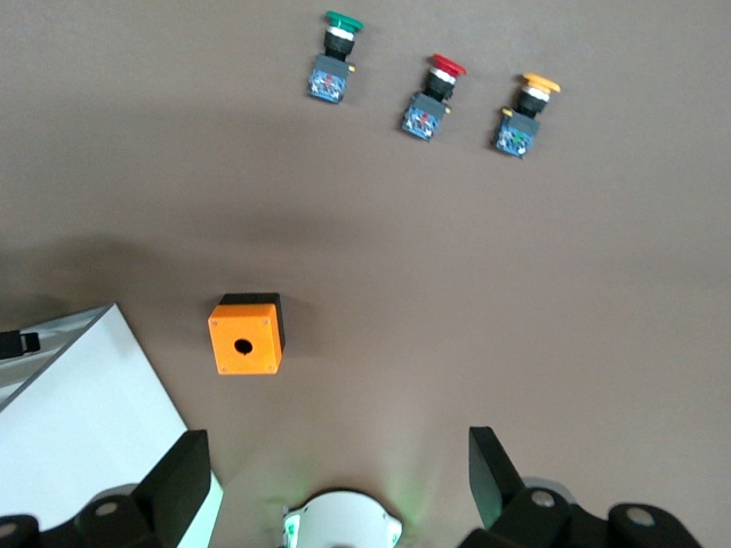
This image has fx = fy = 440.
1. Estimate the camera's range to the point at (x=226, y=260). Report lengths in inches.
21.1
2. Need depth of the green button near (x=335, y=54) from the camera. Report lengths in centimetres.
42.5
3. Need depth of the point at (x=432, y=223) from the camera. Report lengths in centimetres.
51.6
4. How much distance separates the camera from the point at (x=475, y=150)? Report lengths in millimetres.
481
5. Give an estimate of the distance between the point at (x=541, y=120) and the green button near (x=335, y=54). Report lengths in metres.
0.227
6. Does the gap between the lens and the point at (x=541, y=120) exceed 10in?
yes
